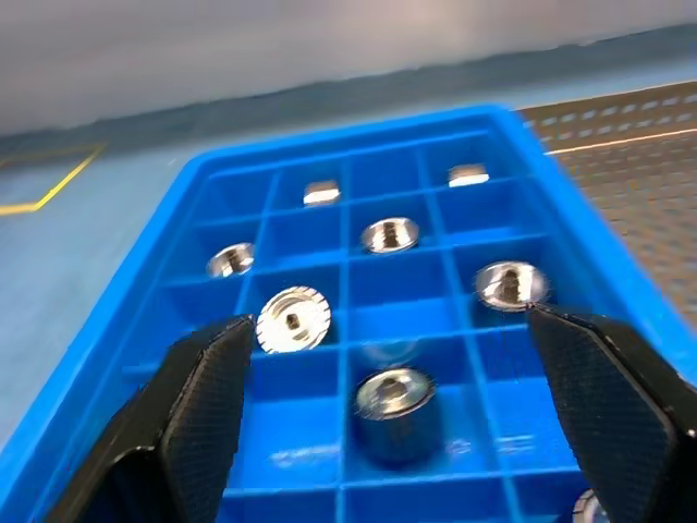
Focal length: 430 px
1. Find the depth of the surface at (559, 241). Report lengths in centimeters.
20.0 cm
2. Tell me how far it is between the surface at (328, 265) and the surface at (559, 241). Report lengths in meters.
0.116 m
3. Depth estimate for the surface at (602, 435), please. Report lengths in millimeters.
74 mm
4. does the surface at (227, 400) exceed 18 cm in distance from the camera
nope
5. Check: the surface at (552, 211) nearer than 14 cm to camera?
nope
